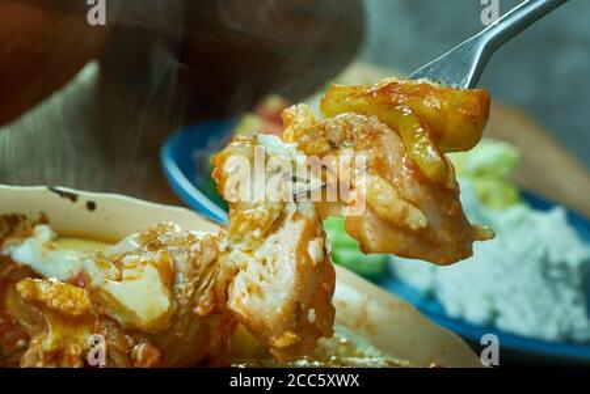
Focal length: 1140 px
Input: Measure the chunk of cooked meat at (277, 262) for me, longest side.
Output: 5.8 cm
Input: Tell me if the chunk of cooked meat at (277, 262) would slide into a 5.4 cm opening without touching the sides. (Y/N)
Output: Y
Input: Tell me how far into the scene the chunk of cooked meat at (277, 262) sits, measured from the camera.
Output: 29.4 cm
